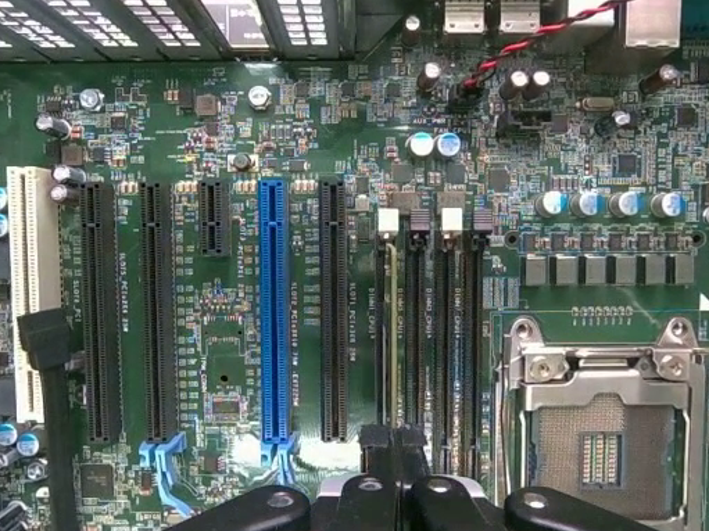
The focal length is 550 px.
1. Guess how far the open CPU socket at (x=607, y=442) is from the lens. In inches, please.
7.7 inches
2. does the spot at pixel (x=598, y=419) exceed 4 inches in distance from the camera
yes
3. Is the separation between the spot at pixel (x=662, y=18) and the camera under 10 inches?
yes
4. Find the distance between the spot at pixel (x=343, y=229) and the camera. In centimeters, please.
19.0 centimeters
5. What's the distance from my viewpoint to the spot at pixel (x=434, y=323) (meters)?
0.194 meters
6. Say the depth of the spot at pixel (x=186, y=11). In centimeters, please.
15.0 centimeters
